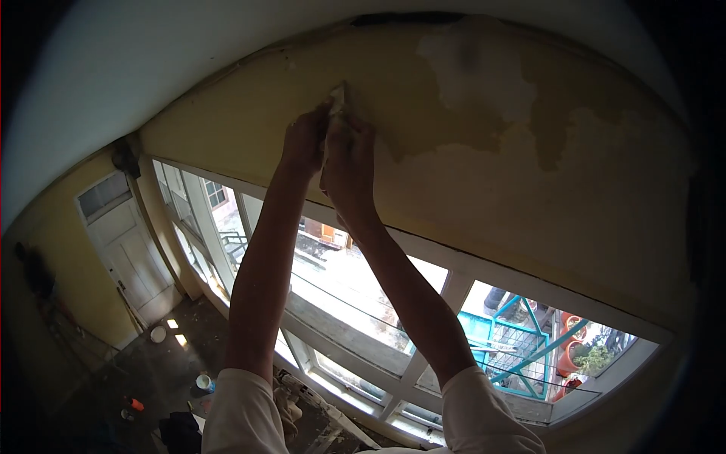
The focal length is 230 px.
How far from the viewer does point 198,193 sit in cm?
118.8

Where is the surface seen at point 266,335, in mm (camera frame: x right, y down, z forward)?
(-100, 127, 246)

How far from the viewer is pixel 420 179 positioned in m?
0.30

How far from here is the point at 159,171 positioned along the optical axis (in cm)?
175.8

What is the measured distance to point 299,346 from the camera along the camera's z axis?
4.144ft

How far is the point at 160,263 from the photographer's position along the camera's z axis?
2.38 metres

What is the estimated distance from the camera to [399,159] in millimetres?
304

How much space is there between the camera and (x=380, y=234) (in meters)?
0.23

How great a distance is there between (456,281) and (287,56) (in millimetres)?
493

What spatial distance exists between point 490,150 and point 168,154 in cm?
144.2

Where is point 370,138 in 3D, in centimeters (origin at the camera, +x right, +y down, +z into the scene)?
(2.3, -10.2, 24.6)

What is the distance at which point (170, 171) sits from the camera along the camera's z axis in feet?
4.88

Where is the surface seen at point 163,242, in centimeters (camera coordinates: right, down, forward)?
(-242.4, 16.7, 230.3)

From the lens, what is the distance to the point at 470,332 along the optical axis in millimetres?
1485

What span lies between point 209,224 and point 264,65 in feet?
4.17
